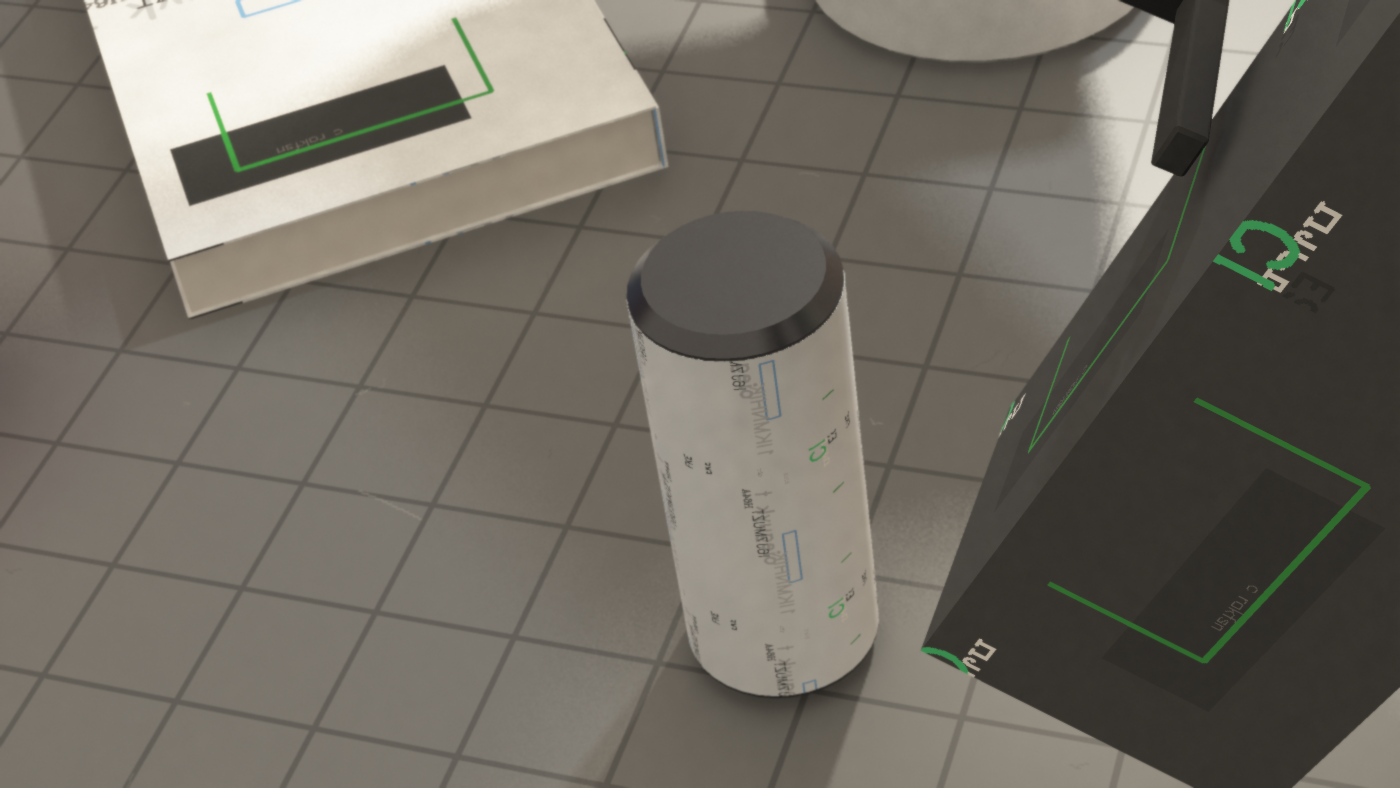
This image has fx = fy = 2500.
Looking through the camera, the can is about 60.7 centimeters away.
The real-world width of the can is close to 5.2 centimeters.
